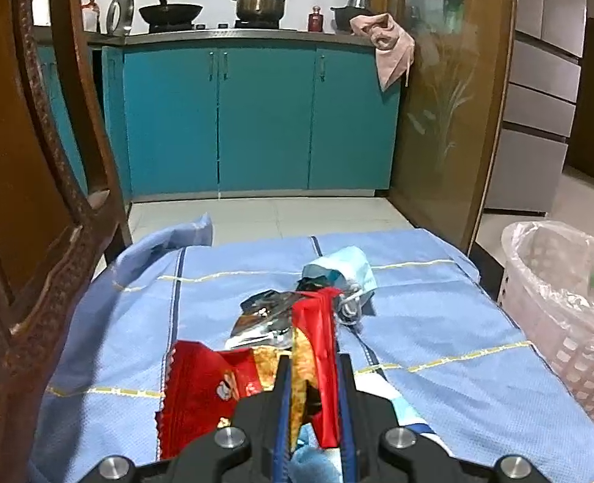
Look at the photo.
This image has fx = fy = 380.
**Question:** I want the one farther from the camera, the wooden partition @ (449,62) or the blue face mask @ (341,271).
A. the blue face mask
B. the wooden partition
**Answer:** B

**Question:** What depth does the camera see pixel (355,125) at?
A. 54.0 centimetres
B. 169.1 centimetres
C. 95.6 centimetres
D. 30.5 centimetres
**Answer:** B

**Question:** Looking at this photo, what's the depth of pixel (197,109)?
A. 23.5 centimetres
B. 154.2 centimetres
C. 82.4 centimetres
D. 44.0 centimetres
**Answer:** B

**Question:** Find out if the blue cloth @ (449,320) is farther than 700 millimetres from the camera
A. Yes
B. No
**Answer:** B

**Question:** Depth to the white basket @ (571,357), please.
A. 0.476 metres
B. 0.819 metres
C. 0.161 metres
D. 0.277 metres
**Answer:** D

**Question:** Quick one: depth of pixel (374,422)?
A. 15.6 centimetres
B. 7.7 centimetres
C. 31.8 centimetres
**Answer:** B

